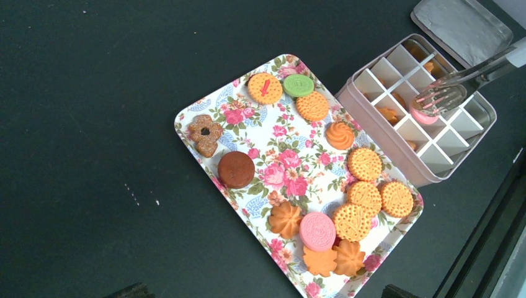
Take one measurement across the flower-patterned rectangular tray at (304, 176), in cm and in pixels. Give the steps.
Actual span ≈ 29.7 cm
Opposite edges: (230, 82), (378, 266)
Span in the image = √((378 - 230)² + (266 - 82)²) = 236 px
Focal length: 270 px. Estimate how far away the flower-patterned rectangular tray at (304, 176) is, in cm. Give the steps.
Depth = focal length × actual span / span in the image = 270 × 29.7 / 236 = 34.0 cm
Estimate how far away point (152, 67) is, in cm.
36.2
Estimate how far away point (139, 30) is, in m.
0.378
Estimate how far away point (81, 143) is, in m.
0.308
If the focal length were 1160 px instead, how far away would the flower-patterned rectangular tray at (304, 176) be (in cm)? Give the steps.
Depth = focal length × actual span / span in the image = 1160 × 29.7 / 236 = 146.0 cm
